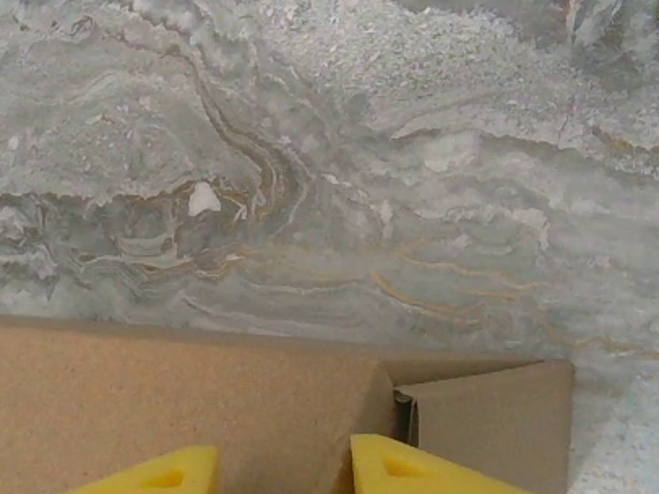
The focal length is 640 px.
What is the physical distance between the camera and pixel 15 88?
1.386 feet

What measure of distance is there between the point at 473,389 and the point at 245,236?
205 millimetres

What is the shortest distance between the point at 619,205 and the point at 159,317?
0.749 ft

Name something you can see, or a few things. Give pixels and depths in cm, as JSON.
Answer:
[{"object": "box", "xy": [47, 411], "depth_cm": 12.4}]

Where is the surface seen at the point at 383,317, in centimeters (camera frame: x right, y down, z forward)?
(2.3, 3.0, 27.8)

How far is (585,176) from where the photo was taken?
0.244 m

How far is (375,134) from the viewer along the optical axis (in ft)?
0.941

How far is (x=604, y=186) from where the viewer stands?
240 millimetres

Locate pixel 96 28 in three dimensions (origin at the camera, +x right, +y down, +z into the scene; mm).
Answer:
(-147, -138, 386)

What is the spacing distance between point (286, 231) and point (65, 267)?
0.163 meters

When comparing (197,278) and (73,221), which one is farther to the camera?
(73,221)

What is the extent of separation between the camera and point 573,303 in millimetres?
242

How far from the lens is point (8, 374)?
0.136 meters

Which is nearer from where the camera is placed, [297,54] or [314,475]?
[314,475]

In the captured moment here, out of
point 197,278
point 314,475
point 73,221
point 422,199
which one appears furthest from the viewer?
point 73,221

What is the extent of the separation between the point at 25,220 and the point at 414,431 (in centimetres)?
37.2

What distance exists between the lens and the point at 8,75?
42.8 centimetres

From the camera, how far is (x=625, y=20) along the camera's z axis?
241 mm
